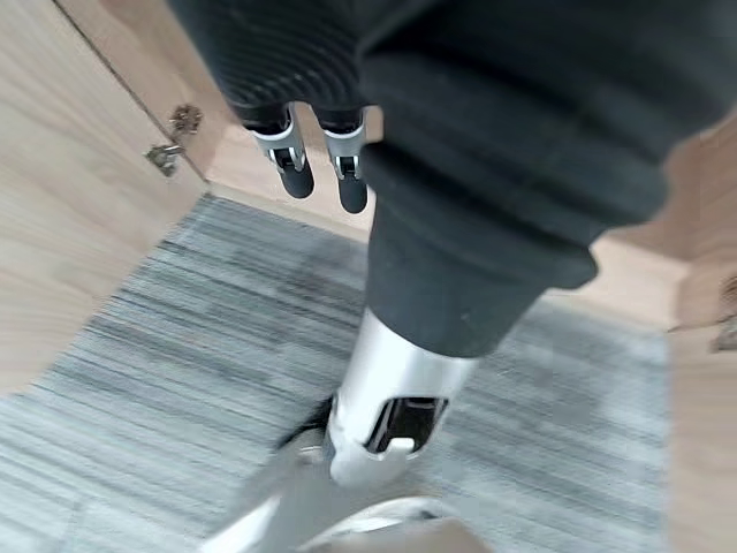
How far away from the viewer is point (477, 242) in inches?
2.52

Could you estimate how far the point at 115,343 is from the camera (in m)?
0.596

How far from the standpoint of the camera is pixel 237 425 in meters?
0.574

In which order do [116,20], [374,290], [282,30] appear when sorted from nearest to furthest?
1. [282,30]
2. [374,290]
3. [116,20]

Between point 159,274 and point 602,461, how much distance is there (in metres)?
0.792

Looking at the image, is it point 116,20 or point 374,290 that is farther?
point 116,20

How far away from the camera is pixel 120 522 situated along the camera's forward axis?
0.539 metres

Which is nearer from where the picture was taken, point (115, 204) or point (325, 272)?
point (115, 204)

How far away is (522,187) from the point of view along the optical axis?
0.188 feet

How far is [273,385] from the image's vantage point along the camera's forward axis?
58.9 centimetres

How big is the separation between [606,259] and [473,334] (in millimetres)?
564

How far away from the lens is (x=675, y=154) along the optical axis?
60.0 cm

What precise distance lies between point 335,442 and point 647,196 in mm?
162

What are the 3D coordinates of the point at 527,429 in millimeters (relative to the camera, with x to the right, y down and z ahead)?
(240, 214, 583)

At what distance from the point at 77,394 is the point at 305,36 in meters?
0.719

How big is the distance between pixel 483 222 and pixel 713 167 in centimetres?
73.8

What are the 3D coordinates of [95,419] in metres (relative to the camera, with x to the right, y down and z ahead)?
(-0.447, 0.195, 0.569)

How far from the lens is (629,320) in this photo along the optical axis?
0.579m

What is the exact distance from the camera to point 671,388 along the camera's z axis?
22.00 inches

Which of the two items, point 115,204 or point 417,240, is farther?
point 115,204

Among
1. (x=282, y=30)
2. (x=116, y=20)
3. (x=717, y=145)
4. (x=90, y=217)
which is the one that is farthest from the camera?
(x=717, y=145)

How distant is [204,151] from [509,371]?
61.2 centimetres

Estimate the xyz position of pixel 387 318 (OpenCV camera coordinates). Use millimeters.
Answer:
(3, 7, 117)
